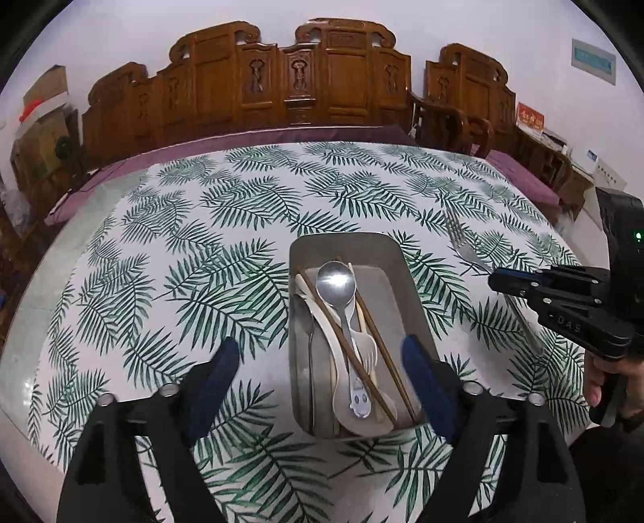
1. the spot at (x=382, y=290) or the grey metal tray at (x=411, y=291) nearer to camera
The grey metal tray at (x=411, y=291)
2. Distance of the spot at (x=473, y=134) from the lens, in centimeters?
About 75.4cm
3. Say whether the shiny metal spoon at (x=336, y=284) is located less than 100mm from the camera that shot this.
Nope
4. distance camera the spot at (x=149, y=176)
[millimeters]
About 537mm
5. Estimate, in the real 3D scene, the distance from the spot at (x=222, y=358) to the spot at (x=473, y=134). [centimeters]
About 111.2cm
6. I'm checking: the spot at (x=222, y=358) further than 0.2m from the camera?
Nope
